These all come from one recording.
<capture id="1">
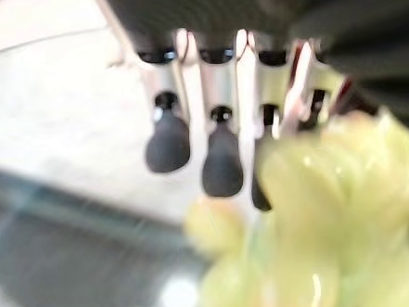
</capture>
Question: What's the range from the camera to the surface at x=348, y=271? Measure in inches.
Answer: about 3 inches

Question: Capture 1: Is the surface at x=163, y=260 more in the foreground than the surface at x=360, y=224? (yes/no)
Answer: no

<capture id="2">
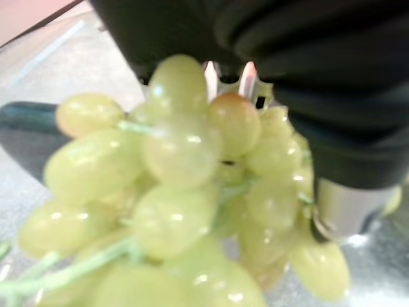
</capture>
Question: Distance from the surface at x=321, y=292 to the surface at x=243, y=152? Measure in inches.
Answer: about 3 inches

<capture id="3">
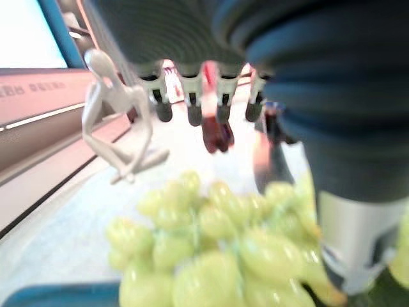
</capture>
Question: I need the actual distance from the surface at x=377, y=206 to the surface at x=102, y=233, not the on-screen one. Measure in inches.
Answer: about 11 inches

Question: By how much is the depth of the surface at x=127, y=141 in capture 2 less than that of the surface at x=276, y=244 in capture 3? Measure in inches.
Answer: 1 inch

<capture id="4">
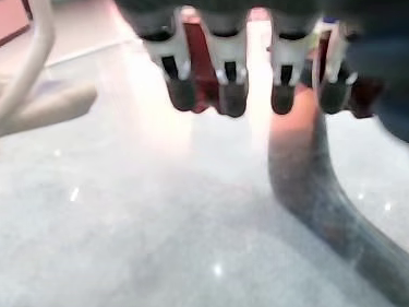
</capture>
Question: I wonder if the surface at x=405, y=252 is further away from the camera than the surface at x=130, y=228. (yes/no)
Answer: no

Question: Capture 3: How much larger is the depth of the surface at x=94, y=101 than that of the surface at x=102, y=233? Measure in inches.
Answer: about 3 inches

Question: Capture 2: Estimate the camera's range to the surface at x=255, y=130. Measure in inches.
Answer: about 4 inches

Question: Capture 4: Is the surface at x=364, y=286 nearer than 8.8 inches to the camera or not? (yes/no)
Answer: yes

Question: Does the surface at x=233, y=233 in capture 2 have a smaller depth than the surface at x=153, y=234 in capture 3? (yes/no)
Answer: yes

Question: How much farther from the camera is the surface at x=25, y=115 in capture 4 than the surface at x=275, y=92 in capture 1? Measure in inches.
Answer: 6 inches

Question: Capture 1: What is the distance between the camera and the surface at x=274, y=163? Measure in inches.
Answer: about 4 inches

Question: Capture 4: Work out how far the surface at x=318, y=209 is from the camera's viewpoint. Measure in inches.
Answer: about 7 inches

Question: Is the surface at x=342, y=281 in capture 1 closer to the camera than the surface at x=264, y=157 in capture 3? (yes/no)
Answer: yes

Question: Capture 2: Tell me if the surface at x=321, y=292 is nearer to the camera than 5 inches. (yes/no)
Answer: yes

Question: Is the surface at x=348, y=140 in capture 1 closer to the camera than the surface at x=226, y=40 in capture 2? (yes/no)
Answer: no

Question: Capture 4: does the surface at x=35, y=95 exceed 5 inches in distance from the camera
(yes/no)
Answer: yes

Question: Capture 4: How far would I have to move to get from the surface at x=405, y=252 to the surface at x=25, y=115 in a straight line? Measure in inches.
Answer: about 11 inches

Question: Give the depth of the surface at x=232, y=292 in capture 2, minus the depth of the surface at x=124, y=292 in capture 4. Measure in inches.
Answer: -3 inches

